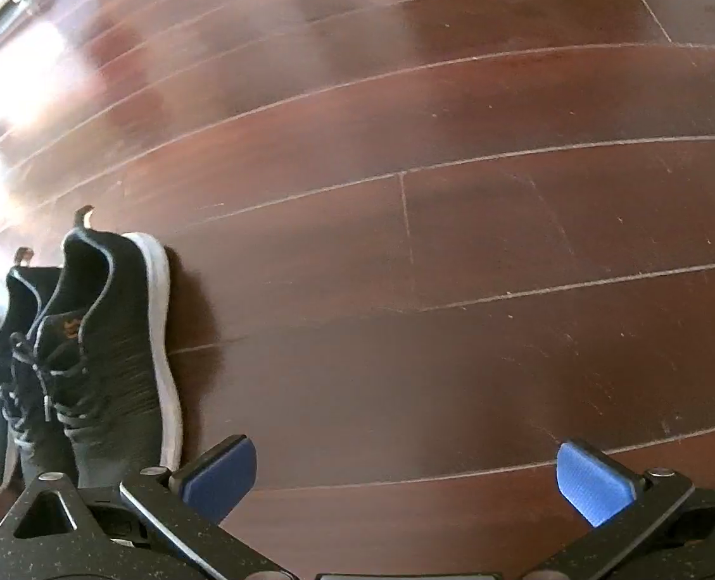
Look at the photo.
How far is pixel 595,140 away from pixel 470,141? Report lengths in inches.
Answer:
4.3 in
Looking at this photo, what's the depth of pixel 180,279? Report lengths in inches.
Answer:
16.4 in
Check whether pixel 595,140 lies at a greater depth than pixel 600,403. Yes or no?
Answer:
yes
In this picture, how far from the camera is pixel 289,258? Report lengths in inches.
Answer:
15.3 in
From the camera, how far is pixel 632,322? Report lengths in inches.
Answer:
12.0 in
